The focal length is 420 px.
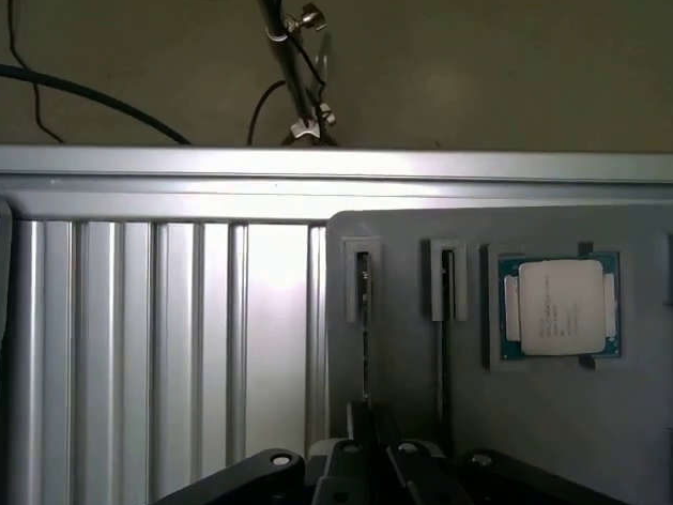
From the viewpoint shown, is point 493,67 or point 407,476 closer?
point 407,476

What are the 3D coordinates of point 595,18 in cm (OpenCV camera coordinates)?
(66.9, -60.4, 108.3)

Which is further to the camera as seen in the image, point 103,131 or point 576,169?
point 103,131

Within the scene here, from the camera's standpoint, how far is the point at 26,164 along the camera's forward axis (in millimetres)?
210

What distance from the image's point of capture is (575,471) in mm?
198

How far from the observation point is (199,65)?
108.1 cm

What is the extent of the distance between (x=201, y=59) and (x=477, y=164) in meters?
1.07

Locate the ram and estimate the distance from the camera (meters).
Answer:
(363,318), 0.183 meters

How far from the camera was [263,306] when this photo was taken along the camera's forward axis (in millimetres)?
211

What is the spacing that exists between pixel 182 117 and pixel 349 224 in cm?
102.1

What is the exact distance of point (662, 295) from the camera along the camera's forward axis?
197 mm

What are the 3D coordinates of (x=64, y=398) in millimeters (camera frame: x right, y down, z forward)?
(-137, 74, 209)

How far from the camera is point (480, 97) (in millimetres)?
1075

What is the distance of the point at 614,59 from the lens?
1.08 m

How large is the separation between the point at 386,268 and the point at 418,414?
0.234 feet

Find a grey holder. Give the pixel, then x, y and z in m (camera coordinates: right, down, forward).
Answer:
(529,424), at (0.092, 0.082, 0.198)

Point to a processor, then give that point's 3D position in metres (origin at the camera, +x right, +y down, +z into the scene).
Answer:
[560,305], at (0.099, 0.024, 0.185)

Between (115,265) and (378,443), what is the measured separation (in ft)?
0.53

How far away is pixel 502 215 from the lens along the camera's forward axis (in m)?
0.20

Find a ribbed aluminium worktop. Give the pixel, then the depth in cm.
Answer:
(154, 348), 21.1 cm

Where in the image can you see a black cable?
(91, 96)

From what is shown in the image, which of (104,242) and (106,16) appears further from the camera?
(106,16)

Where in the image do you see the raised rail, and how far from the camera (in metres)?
[208,166], 0.210 metres
